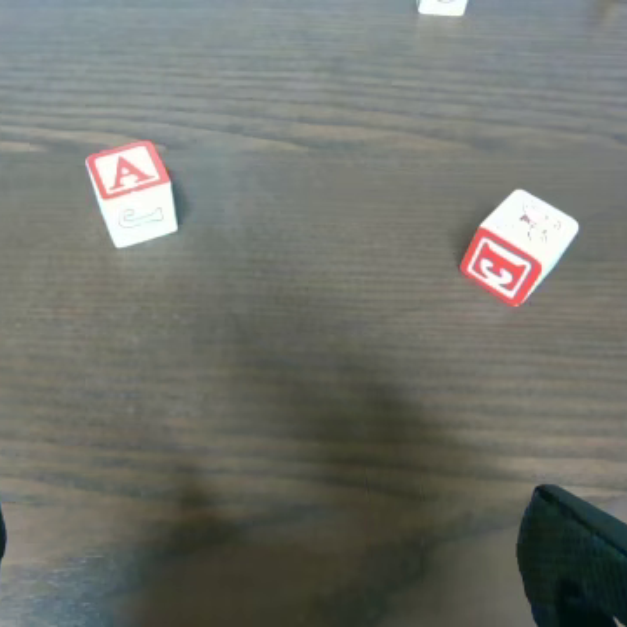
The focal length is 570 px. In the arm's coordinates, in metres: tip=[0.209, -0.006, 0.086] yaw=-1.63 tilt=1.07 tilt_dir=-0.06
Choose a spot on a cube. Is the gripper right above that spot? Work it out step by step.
Cube: at (525, 235)
Going straight down, the gripper lands at: (248, 602)
Error right in the picture: about 0.107 m
Error up in the picture: about 0.126 m
Picture right, in the arm's axes = (cos(yaw), sin(yaw)) = (cos(-1.63), sin(-1.63)) = (-0.059, -0.998)
Picture up, in the arm's axes = (-sin(yaw), cos(yaw)) = (0.998, -0.059)
Move = error right * picture right + error up * picture up = 0.107 * (-0.059, -0.998) + 0.126 * (0.998, -0.059) = (0.119, -0.114) m
Target = tip + move = (0.209, -0.006) + (0.119, -0.114) = (0.328, -0.120) m
Distance to move = sqrt(0.119^2 + (-0.114)^2) = 0.165 m
Lined up (within 0.02 m)? 0.165 >= 0.02, so no
